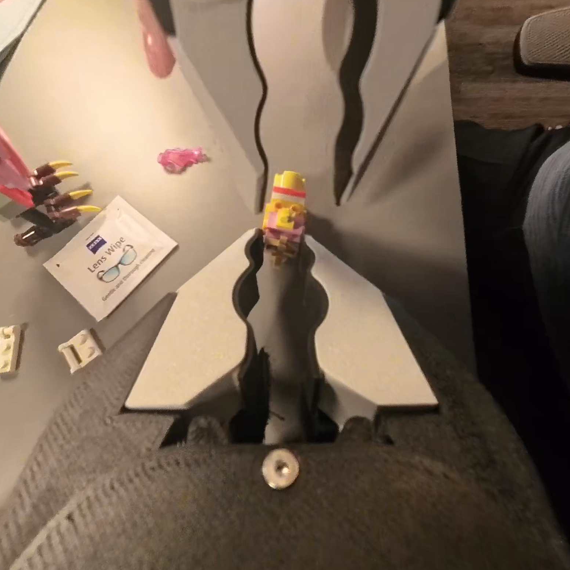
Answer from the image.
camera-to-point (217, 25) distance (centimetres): 7
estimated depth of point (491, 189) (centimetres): 23
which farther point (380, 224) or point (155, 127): point (155, 127)
